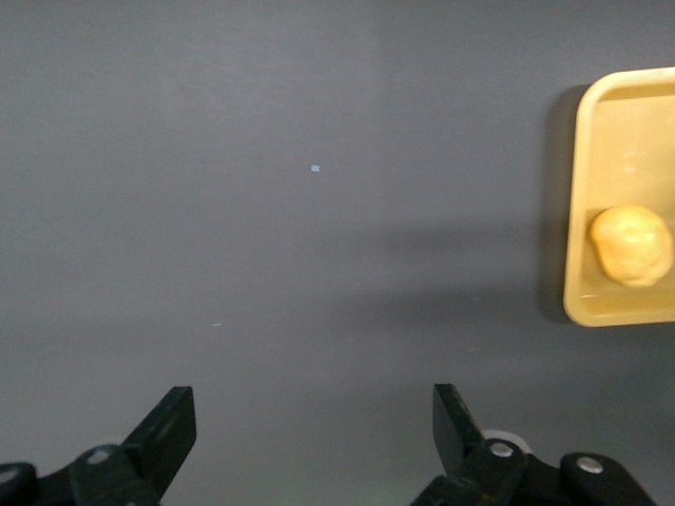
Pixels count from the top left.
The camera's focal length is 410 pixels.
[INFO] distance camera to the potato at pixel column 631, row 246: 41 centimetres
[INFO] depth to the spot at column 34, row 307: 48 centimetres
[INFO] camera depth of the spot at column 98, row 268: 47 centimetres
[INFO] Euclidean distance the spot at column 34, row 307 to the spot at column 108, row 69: 29 centimetres
